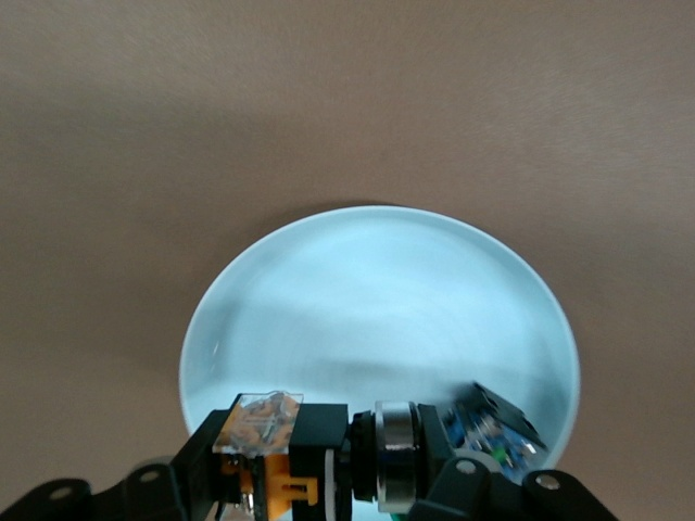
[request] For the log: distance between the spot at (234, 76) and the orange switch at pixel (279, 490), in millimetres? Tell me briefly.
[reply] distance from the spot at (234, 76) to the orange switch at pixel (279, 490) is roughly 157 mm
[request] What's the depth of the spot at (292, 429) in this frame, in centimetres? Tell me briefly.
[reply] The distance from the camera to the spot at (292, 429) is 13.1 cm.
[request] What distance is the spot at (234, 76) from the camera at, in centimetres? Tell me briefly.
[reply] The range from the camera to the spot at (234, 76) is 17.5 cm.
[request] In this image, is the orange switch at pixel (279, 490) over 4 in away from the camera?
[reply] Yes.
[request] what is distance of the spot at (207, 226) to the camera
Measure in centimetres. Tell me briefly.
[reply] In camera coordinates, the spot at (207, 226) has a depth of 19.4 cm.
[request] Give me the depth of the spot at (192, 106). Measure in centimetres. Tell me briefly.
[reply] The depth of the spot at (192, 106) is 17.9 cm.
